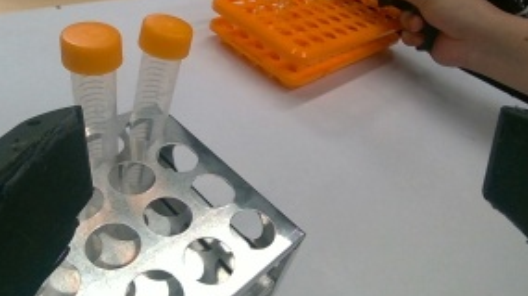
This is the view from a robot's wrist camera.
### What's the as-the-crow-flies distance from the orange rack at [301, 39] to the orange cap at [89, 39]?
~26.3 centimeters

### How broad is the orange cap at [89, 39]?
~1.9 centimeters

